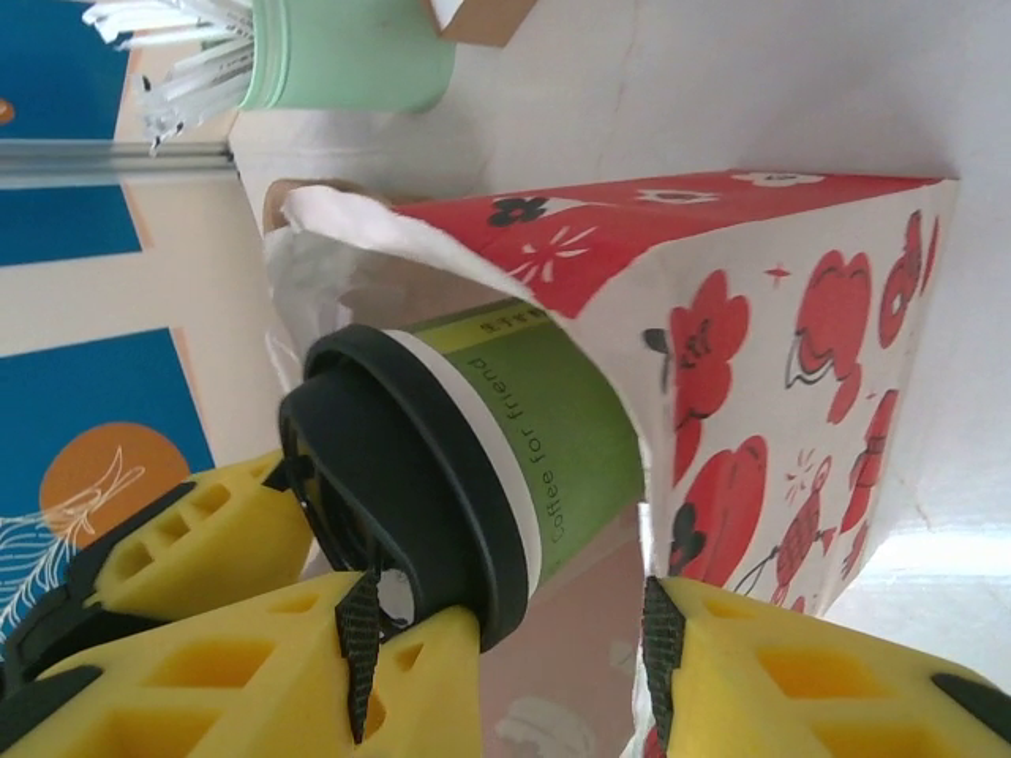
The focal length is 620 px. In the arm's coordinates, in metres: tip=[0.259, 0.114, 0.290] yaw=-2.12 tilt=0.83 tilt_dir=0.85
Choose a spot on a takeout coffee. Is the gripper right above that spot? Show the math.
Takeout coffee: pixel (553, 458)
Going straight down, the gripper lands at: (975, 312)
Gap right in the picture ≈ -0.026 m
Gap up in the picture ≈ 0.002 m
Picture right, in the arm's axes = (cos(yaw), sin(yaw)) = (cos(-2.12), sin(-2.12)) = (-0.522, -0.853)
Picture up, in the arm's axes = (-sin(yaw), cos(yaw)) = (0.853, -0.522)
Move = gap right * picture right + gap up * picture up = -0.026 * (-0.522, -0.853) + 0.002 * (0.853, -0.522) = (0.015, 0.021) m
Goal = tip + move = (0.259, 0.114) + (0.015, 0.021) = (0.274, 0.135) m
Distance to move = sqrt(0.015^2 + 0.021^2) = 0.026 m
Lined up (within 0.02 m)? 0.026 >= 0.02, so no
